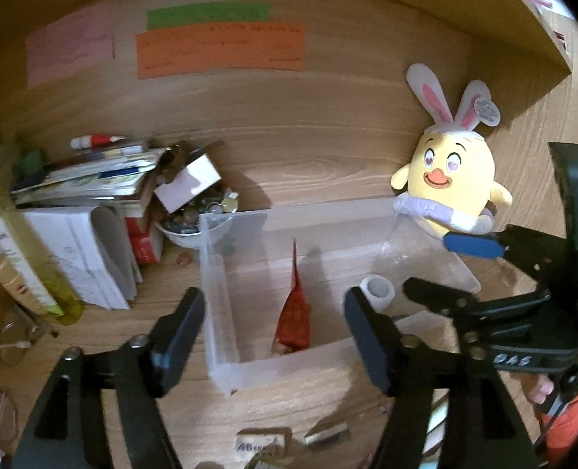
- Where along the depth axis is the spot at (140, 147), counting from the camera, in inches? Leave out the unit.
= 9.2
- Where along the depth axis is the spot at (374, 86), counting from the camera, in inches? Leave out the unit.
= 12.0
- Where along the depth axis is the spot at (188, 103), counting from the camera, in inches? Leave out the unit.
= 10.3
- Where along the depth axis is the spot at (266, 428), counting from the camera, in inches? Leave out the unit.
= 6.4
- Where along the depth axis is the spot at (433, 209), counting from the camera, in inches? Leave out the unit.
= 12.0
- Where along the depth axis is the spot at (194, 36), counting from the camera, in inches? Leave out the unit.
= 8.1
